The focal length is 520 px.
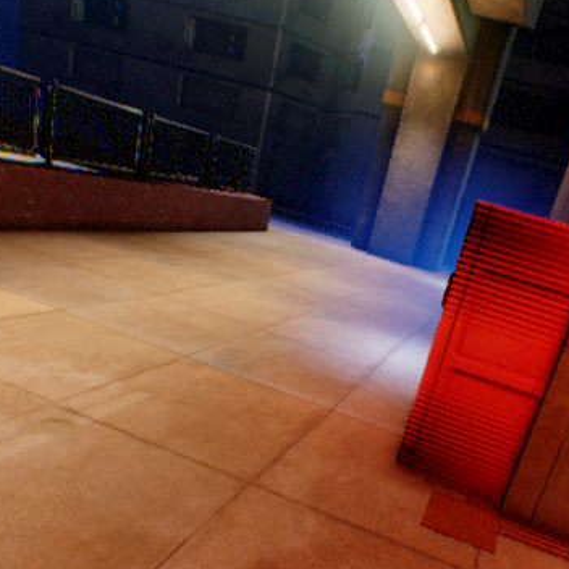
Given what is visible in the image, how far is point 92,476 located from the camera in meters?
3.06

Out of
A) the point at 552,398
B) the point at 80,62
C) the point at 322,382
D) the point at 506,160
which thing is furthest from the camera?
the point at 80,62

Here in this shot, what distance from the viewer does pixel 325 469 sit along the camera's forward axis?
3.53 meters

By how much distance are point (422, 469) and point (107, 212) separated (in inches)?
325

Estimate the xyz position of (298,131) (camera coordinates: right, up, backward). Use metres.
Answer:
(1.09, 8.54, -31.86)

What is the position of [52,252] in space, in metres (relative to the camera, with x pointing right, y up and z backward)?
(-3.11, 0.35, -8.00)

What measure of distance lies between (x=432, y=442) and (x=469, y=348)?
782mm

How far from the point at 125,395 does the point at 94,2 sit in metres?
36.9

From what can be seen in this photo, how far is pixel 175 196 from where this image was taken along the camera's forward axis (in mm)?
11954

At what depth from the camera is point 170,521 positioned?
109 inches

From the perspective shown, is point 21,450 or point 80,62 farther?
point 80,62

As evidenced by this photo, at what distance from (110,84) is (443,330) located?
35.4m

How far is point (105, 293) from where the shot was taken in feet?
21.8

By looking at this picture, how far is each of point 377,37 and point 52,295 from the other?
25919 millimetres

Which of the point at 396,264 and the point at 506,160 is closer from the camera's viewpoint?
the point at 396,264

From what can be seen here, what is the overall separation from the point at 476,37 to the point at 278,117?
16.8 meters

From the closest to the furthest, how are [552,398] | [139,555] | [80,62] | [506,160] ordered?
1. [139,555]
2. [552,398]
3. [506,160]
4. [80,62]

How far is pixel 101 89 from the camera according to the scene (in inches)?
1384

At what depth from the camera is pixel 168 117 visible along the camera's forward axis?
33.4 meters

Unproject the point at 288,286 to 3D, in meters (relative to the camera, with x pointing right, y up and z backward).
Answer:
(0.13, -0.09, -9.37)

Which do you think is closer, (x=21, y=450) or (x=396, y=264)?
(x=21, y=450)

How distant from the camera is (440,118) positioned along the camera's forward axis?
628 inches

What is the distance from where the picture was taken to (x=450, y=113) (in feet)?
51.9
